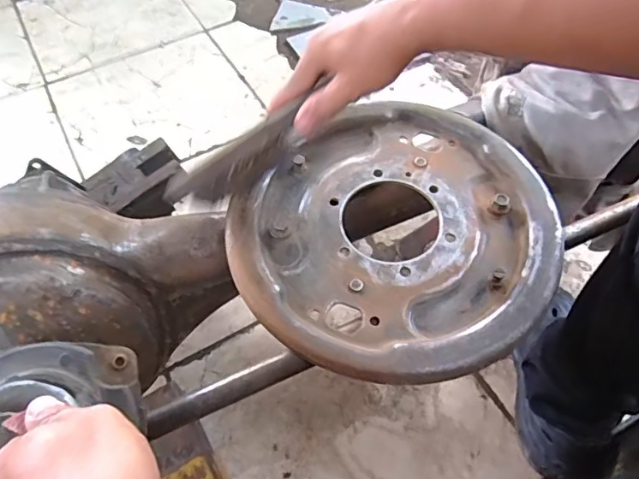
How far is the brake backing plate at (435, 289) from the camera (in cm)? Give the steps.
Endpoints: (225, 242), (563, 242)
Real span ≈ 31.6 cm
Span in the image = 563 − 225 = 338 px
Focal length ≈ 500 px
Depth = focal length × real span / span in the image = 500 × 31.6 / 338 = 46.7 cm
